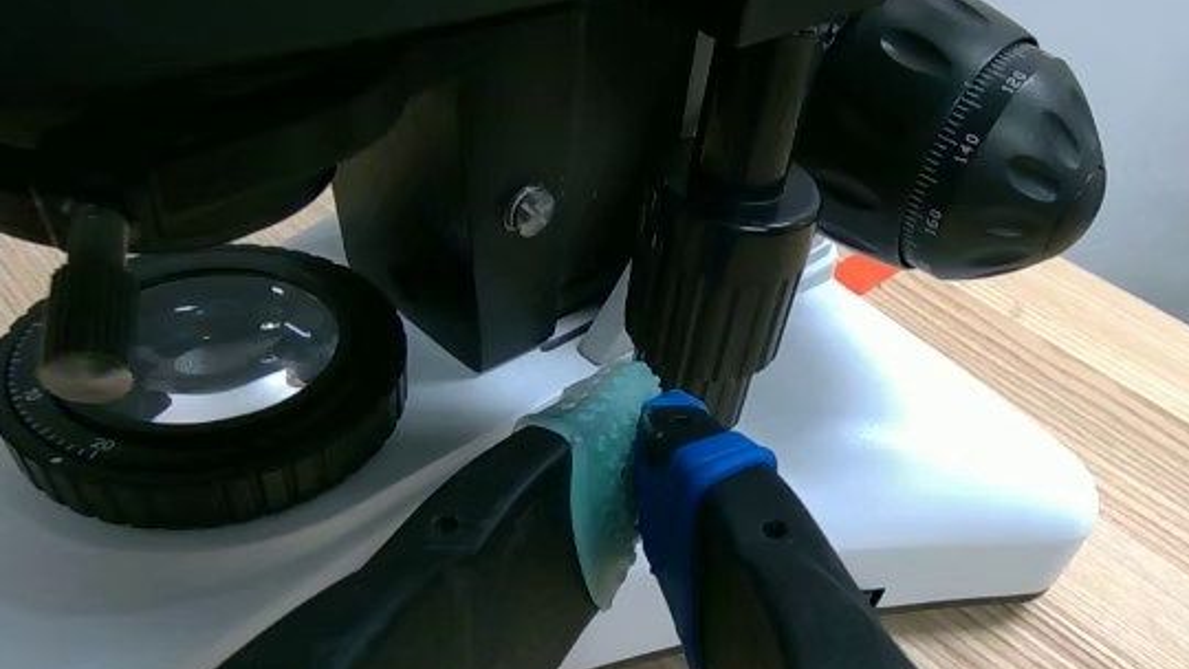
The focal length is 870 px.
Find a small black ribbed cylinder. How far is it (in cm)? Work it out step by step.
Location: (725, 291)
Edges: (654, 189), (814, 239)
Apparent span = sqrt((814 - 654)^2 + (239 - 189)^2) = 168 px
True span ≈ 2.5 cm
Depth = focal length * true span / apparent span = 870 * 2.5 / 168 = 12.9 cm
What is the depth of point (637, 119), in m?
0.15
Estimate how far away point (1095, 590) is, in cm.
26.1
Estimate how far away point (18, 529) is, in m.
0.14
